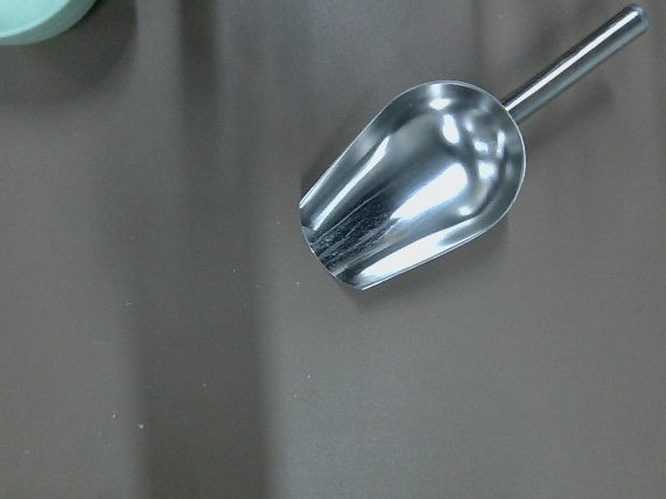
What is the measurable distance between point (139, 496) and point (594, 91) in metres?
0.408

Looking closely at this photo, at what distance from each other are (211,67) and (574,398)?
0.329 metres

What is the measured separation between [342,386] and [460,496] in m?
0.108

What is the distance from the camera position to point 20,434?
0.368 m

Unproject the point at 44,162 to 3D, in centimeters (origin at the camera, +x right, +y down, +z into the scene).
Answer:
(-19.3, -5.8, 36.5)

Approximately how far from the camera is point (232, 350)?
0.364 meters

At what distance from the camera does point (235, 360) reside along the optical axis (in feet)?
1.193

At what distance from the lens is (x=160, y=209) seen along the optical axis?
0.364 meters

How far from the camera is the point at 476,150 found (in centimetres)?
32.8

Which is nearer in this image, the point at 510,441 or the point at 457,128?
the point at 457,128

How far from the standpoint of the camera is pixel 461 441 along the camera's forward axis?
1.181 feet

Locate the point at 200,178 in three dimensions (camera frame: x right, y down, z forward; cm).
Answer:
(-8.9, -4.7, 36.3)

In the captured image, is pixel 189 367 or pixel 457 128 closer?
pixel 457 128

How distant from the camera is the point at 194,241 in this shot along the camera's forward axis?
36.3cm

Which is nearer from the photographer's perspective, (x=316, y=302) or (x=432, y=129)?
(x=432, y=129)

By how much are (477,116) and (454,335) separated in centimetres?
14.3

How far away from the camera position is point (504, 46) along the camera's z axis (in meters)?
0.357

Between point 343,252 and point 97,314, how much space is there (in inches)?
6.72

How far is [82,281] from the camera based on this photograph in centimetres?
36.6

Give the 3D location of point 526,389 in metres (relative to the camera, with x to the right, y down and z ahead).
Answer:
(0.130, 0.094, 0.358)

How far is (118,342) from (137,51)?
19.5cm
